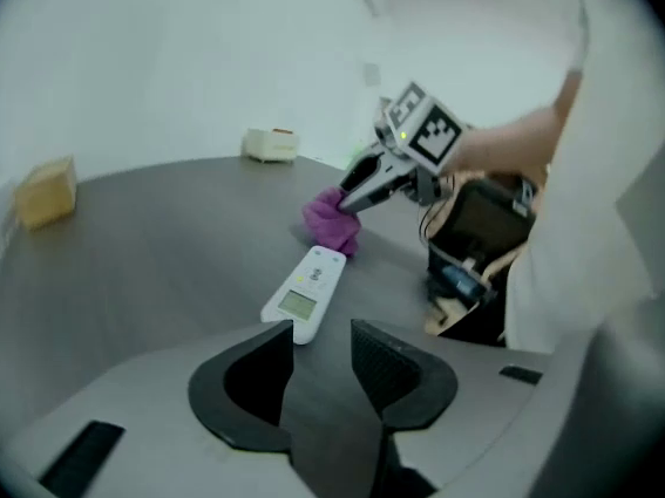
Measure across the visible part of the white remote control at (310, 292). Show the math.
Real size ≈ 5.1 cm
Edge pixels: (287, 277), (328, 305)
Size in the image = √((328 - 287)² + (305 - 277)²) = 50 px
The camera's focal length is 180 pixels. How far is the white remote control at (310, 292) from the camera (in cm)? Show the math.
Depth = focal length · real size / size in the image = 180 · 5.1 / 50 = 18.4 cm
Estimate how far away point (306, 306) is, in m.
0.16
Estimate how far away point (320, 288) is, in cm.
17.9
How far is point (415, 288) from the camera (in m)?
0.25
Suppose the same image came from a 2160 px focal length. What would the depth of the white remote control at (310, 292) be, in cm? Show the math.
Depth = focal length · real size / size in the image = 2160 · 5.1 / 50 = 220.3 cm
